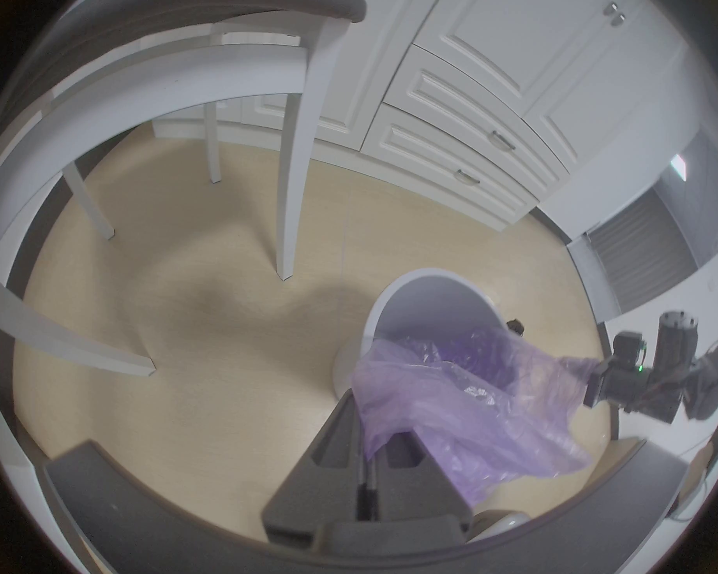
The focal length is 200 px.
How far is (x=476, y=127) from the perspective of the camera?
17.94 inches

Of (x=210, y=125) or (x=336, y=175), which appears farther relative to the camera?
(x=336, y=175)

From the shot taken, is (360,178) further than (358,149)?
Yes

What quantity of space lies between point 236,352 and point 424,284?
13.30 inches

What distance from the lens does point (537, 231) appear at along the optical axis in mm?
1237

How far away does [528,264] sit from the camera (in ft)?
2.92

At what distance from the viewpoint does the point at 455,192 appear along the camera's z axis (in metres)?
0.71

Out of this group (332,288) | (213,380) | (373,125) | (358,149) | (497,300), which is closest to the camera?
(213,380)

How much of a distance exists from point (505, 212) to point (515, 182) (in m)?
0.17

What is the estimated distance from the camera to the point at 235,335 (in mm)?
337

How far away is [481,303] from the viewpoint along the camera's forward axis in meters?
0.26

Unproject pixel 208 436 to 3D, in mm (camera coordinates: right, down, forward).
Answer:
(-259, 255, 245)

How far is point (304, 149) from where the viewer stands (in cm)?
17.9

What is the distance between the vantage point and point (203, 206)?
0.42m

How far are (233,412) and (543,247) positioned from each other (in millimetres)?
1881

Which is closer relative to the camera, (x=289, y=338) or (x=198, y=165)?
(x=289, y=338)

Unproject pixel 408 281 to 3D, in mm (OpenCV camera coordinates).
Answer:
(54, -6, 216)

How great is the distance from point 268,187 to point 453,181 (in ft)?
2.10

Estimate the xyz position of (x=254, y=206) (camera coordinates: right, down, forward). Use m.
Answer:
(-0.270, -0.209, 0.469)

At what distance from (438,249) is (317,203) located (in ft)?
1.34

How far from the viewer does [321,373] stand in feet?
1.19

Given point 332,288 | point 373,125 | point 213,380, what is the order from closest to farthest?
point 213,380
point 332,288
point 373,125

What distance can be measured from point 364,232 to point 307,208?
17.0 cm
